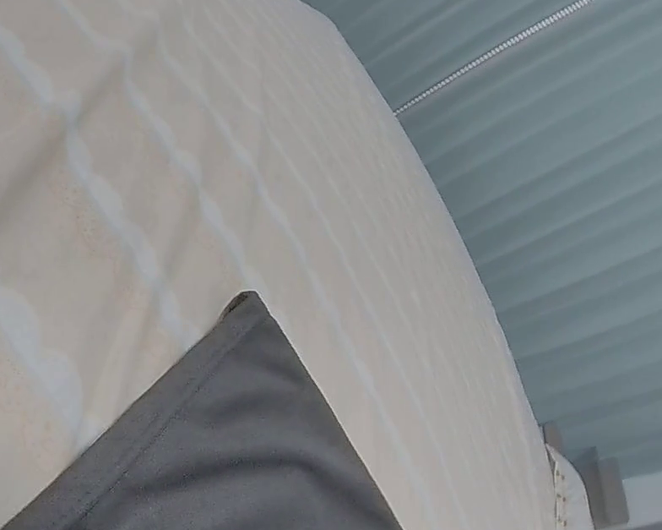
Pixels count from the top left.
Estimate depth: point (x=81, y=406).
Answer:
About 136mm.
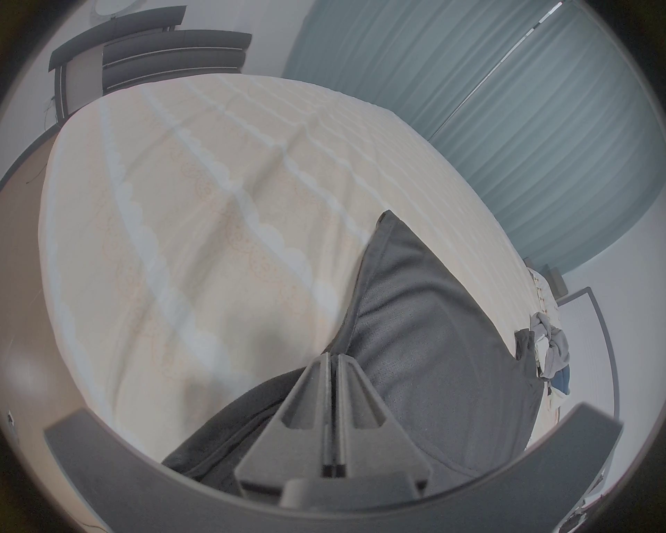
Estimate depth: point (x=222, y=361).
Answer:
About 79mm.
